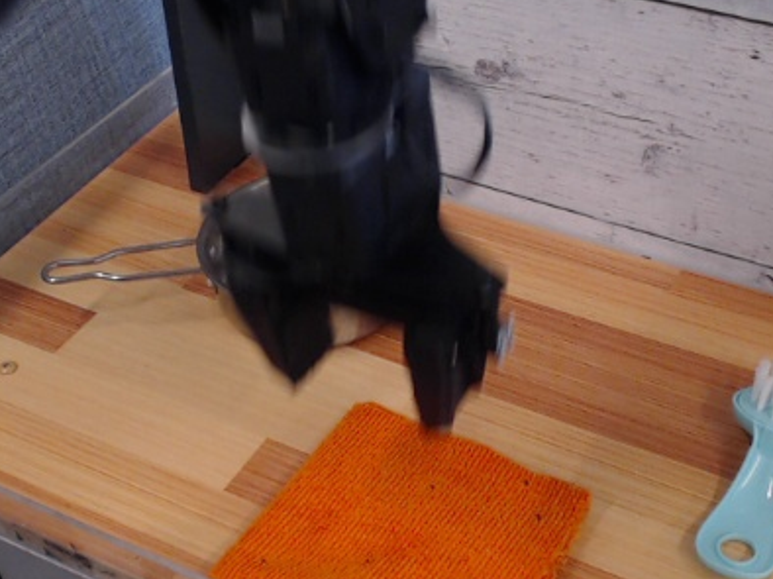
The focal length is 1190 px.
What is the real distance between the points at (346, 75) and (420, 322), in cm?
8.0
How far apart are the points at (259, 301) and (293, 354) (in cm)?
3.1
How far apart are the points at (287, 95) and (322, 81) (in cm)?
1.3
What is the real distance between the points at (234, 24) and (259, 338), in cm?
12.3
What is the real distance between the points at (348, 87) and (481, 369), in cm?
11.2
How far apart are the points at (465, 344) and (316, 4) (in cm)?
10.7
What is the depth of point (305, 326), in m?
0.399
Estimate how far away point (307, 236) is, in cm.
34.0
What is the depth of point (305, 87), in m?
0.297
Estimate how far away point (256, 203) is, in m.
0.367
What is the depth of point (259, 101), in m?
0.307
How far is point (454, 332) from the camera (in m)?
0.343
